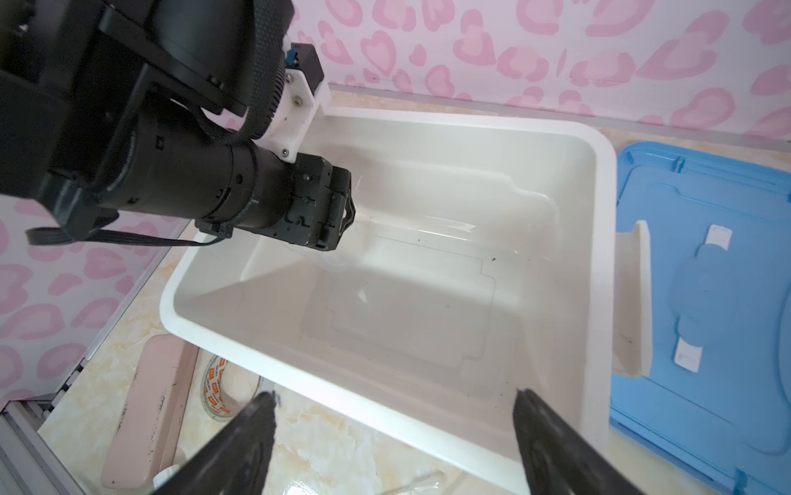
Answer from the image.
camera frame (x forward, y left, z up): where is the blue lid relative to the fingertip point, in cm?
16.0, -29.5, -9.4
